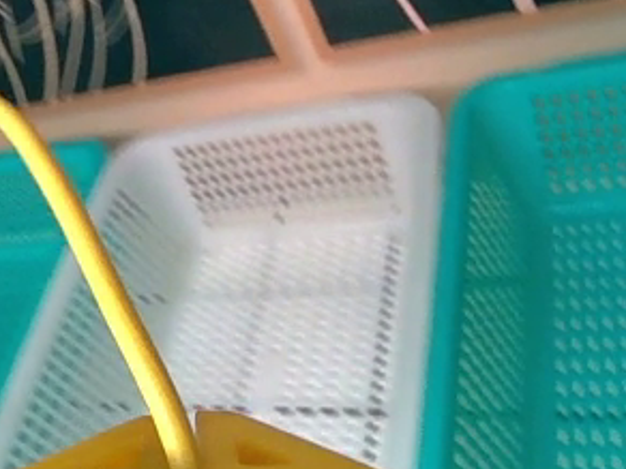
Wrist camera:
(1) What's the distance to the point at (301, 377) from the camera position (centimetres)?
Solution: 60.2 cm
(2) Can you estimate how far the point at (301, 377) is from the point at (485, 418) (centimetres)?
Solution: 15.6 cm
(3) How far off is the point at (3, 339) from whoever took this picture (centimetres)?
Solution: 72.3 cm
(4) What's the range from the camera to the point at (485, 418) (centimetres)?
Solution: 48.2 cm
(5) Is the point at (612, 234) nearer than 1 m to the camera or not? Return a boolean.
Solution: true
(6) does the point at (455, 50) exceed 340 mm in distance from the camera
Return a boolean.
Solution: true
